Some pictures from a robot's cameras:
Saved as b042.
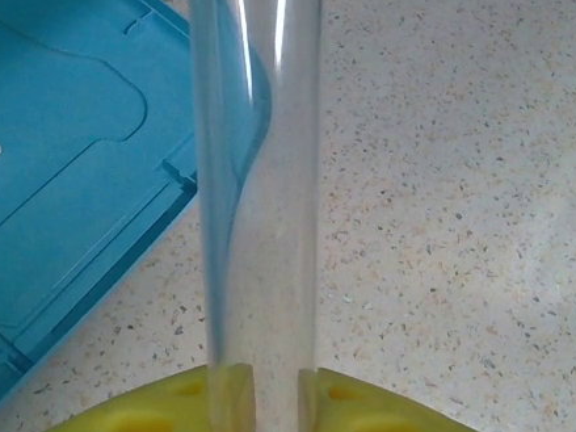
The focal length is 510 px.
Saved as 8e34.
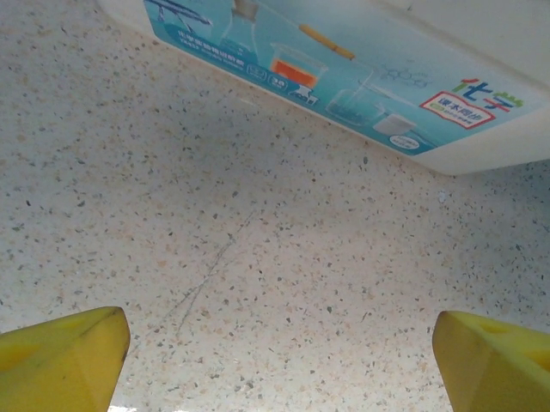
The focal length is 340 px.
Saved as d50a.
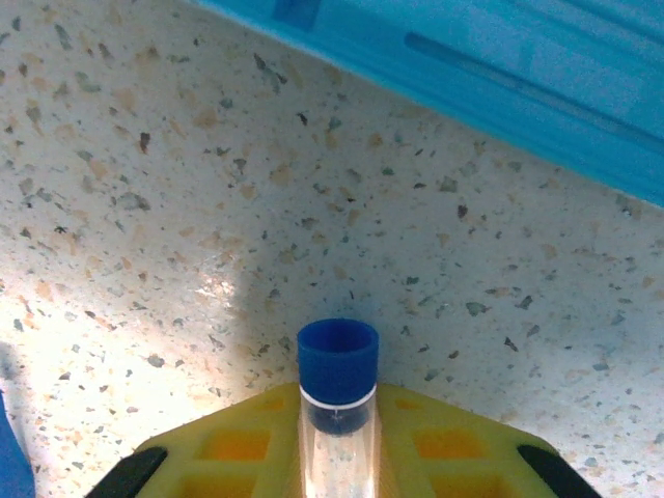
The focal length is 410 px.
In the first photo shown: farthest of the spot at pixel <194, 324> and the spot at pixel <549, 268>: the spot at pixel <549, 268>
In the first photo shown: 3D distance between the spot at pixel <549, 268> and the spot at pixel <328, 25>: 18.8 centimeters
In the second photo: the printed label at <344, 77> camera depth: 16.5 centimeters
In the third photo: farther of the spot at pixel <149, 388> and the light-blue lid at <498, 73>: the spot at pixel <149, 388>
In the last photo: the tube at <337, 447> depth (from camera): 7.7 centimeters
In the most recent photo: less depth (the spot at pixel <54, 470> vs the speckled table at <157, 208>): the speckled table at <157, 208>
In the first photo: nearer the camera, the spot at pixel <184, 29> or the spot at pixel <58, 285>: the spot at pixel <58, 285>
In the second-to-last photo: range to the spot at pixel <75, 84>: 20.6 centimeters
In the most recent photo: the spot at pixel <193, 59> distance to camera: 6.8 centimeters
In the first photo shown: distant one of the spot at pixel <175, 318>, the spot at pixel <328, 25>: the spot at pixel <328, 25>
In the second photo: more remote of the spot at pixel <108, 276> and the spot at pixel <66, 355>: the spot at pixel <108, 276>
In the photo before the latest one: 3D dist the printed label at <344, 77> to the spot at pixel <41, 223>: 18.7 centimeters
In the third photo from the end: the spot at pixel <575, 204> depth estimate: 30.3 centimeters
